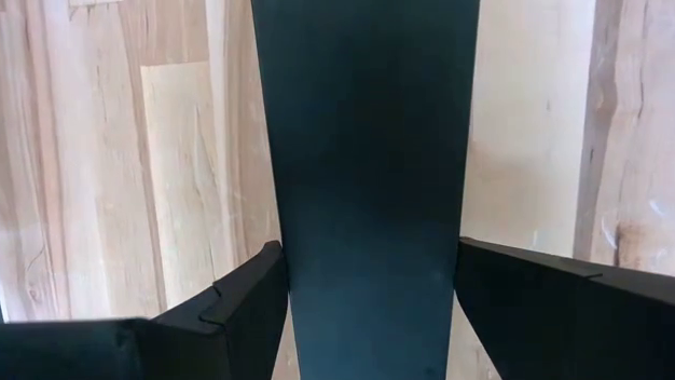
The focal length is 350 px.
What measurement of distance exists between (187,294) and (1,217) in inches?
5.76

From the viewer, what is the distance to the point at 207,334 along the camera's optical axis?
0.170ft

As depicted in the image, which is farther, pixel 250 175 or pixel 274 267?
pixel 250 175

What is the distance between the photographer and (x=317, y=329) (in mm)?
104

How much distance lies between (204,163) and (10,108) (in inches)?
5.48

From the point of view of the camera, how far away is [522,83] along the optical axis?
153 millimetres

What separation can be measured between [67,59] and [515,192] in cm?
25.7

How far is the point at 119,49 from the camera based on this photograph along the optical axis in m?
0.19

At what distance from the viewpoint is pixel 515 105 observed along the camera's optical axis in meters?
0.15

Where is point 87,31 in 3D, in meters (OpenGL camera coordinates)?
(-0.142, 0.090, -0.197)

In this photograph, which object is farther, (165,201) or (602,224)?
(165,201)

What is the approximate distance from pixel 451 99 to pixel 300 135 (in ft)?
0.12

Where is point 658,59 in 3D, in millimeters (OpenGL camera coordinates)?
(130, 53, -141)

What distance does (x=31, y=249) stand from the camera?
0.23 m

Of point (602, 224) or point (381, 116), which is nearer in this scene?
point (381, 116)

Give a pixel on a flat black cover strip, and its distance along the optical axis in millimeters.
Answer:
(368, 180), 88 millimeters

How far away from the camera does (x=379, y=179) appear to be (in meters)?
0.09

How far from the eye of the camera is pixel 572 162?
154mm
